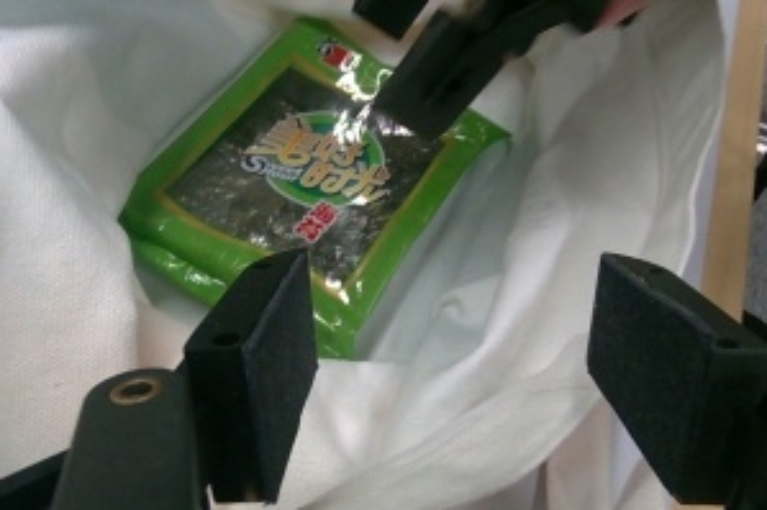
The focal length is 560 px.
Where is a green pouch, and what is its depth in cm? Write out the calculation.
Position in the image: (293, 172)
Edge pixels: (205, 113), (405, 253)
Apparent size = sqrt((405 - 205)**2 + (253 - 113)**2) = 244 px
Physical size ~ 10.2 cm
Distance = focal length * physical size / apparent size = 560 * 10.2 / 244 = 23.4 cm
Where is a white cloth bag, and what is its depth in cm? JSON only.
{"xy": [37, 96], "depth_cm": 14.0}
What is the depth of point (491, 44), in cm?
15.2
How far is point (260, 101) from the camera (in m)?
0.236
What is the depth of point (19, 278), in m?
0.124
